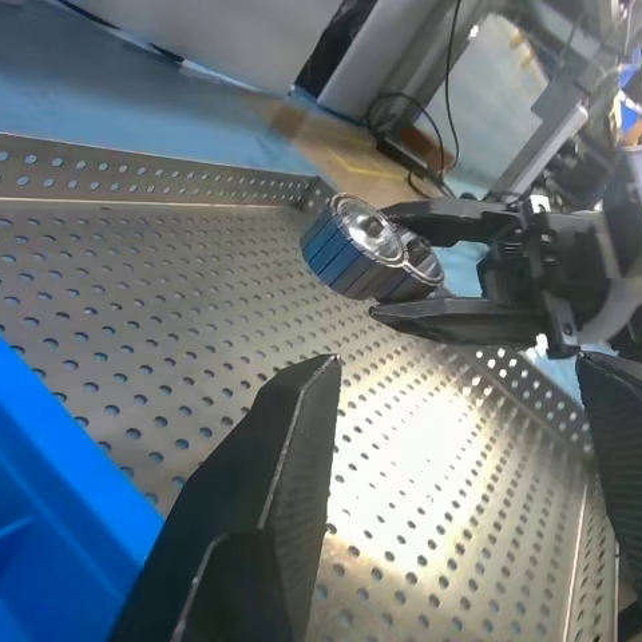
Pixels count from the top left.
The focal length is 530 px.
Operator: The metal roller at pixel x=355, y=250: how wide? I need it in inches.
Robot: ~1.6 inches
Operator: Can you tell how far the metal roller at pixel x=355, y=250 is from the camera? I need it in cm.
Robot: ~19.5 centimeters
